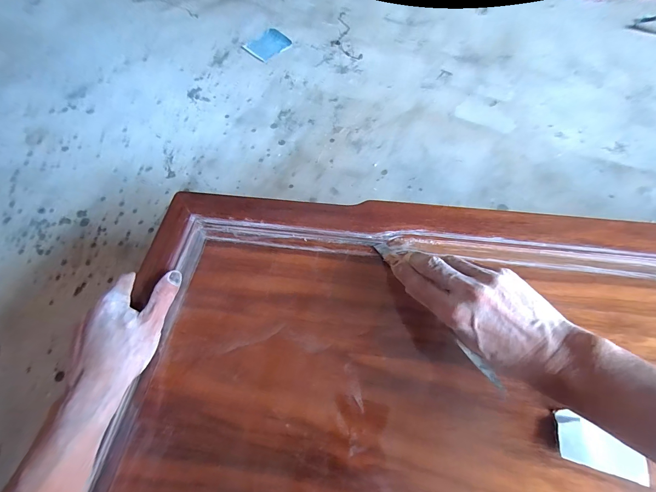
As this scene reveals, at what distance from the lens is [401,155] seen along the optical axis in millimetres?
753

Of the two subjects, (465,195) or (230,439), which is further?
(465,195)

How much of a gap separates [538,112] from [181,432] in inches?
38.29

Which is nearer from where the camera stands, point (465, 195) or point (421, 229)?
point (421, 229)

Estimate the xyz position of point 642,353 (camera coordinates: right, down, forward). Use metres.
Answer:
(0.307, 0.105, 0.302)

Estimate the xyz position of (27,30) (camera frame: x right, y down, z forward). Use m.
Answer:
(-0.957, -0.687, 0.981)

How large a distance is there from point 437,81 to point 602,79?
16.52 inches

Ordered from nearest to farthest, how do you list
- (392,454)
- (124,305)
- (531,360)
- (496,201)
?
(531,360), (392,454), (124,305), (496,201)

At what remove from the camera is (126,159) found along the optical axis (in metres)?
0.750

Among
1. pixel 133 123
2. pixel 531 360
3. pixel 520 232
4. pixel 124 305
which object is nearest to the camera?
pixel 531 360

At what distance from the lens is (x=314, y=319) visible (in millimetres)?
332

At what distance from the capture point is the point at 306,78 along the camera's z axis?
876 mm

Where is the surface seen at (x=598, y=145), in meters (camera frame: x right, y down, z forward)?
(0.638, -0.238, 0.729)

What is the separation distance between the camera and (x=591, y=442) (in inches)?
10.32

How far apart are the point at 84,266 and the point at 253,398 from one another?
0.576 metres

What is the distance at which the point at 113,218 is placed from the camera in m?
0.690

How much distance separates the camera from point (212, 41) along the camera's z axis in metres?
0.957

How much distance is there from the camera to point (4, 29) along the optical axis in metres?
0.986

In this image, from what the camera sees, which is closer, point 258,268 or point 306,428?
point 306,428

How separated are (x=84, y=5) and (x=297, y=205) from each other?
1.274 meters

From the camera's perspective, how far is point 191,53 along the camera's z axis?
3.083ft

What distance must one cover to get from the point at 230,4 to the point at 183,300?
1.134m

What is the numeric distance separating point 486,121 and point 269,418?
0.819m
